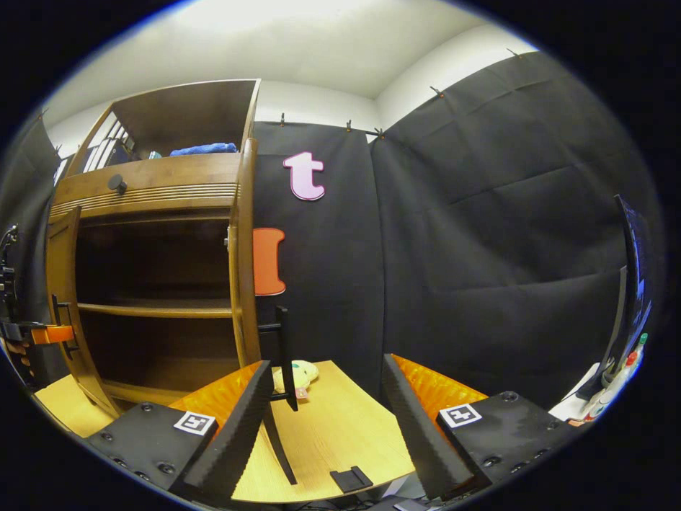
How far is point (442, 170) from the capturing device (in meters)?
0.857

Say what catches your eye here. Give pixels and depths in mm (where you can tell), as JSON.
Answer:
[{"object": "blue cloth", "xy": [202, 148], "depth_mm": 429}, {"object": "wooden shoe cabinet", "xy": [145, 189], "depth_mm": 334}, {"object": "small soft toy", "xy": [300, 373], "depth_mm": 717}, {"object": "monitor", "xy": [632, 286]}]

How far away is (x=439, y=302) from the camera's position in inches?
32.54

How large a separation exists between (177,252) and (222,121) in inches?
23.47

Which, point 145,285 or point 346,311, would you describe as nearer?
point 145,285

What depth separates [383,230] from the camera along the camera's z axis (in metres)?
1.189

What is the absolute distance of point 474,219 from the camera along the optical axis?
726 mm

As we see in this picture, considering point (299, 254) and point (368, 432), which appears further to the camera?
point (299, 254)

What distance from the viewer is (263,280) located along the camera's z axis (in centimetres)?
97.2

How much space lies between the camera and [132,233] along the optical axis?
17.51 inches

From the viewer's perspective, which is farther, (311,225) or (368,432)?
(311,225)

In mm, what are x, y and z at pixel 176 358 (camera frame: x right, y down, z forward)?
(-609, 439, 618)

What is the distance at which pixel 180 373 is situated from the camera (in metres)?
0.526

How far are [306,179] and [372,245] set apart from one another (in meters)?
0.506

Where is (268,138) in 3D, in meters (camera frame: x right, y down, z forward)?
(-0.376, -0.729, 1.063)

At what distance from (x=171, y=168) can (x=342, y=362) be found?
1119 mm

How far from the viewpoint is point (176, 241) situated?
2.199 feet

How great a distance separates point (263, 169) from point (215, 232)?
611 mm
